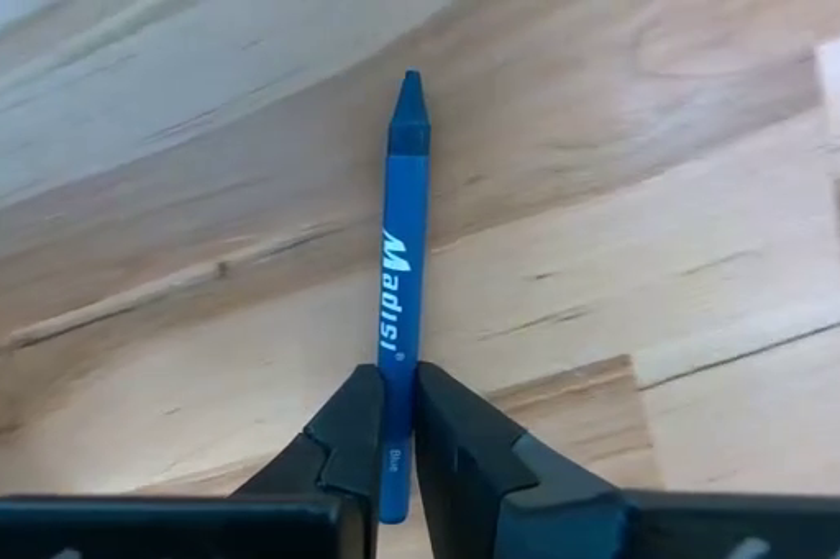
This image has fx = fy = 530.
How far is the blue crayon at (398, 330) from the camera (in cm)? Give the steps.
Real size ≈ 8.8 cm
Opposite edges: (389, 523), (412, 71)
Size in pixels = √((412 − 389)² + (523 − 71)²) = 453 px
Distance from the camera = focal length × real size ÷ size in pixels = 530 × 8.8 ÷ 453 = 10.3 cm
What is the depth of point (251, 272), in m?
0.109
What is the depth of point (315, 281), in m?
0.108
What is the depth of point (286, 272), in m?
0.108
